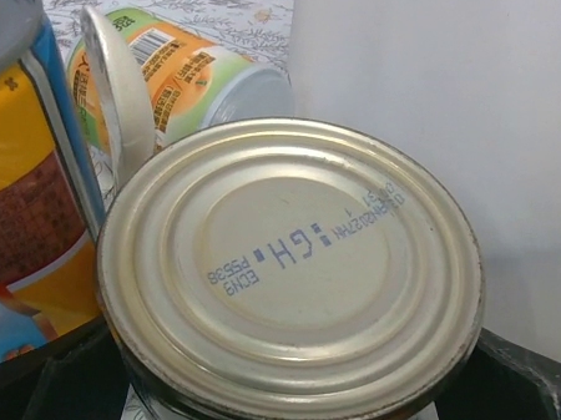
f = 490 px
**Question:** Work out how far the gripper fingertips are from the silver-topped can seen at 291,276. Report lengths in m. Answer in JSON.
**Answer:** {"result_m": 0.054}

